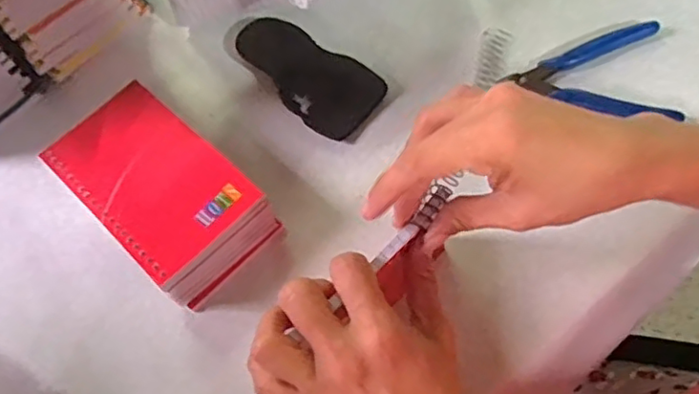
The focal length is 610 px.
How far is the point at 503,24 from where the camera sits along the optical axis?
18.69 inches

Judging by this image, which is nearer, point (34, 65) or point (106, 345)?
point (106, 345)

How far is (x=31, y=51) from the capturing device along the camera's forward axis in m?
0.45

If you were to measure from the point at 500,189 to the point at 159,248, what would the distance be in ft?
0.67

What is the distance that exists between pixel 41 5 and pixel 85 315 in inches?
8.44

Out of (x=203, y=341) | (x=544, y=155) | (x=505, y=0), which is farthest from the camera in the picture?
(x=505, y=0)

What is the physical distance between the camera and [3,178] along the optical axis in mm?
446

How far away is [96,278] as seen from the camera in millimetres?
411

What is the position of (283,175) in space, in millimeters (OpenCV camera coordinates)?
(-47, -15, 434)

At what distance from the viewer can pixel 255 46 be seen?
1.514ft

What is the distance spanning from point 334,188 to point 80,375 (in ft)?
0.66

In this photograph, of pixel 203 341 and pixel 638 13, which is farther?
pixel 638 13

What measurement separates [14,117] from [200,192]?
0.645ft

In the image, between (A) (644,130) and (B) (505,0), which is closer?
(A) (644,130)

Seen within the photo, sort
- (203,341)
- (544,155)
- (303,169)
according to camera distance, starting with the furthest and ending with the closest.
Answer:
(303,169), (203,341), (544,155)

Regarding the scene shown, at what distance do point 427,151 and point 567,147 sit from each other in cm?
6.3

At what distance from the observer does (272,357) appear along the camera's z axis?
0.29 meters

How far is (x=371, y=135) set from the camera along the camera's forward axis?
0.44 meters

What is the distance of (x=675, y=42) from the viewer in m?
0.45

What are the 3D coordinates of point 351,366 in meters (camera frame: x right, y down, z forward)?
(0.001, 0.080, 0.287)

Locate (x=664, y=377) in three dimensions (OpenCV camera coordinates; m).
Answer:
(0.254, 0.145, 0.486)

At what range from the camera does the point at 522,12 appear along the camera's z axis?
1.561 feet

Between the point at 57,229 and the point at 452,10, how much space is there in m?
0.33
